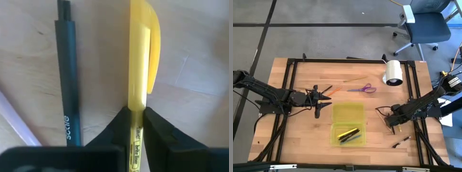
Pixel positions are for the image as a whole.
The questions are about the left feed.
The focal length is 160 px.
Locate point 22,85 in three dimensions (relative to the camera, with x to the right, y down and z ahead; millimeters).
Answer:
(-55, 0, 94)

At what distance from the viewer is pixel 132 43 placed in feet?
0.267

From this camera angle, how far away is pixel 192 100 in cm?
10.4

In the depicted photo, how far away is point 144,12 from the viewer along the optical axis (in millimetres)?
77

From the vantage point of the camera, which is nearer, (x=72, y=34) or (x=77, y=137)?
(x=72, y=34)

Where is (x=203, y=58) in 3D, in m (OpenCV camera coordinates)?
(0.055, -0.017, 0.092)

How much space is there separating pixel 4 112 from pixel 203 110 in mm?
135

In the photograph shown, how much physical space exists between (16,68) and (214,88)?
0.406ft

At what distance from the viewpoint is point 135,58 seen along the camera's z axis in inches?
3.27

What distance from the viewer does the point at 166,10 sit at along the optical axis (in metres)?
0.081

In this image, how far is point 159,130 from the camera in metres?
0.066

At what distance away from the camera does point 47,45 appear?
0.282 feet

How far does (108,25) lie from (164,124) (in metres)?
0.059

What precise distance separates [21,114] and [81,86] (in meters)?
0.045

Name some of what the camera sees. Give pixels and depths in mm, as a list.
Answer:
- pale pencil (2, 100): 98 mm
- yellow pen (140, 71): 85 mm
- black pen (68, 76): 88 mm

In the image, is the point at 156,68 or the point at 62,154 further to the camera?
the point at 156,68

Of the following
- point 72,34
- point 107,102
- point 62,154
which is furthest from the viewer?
point 107,102

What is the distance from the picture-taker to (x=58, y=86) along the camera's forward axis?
3.78 inches
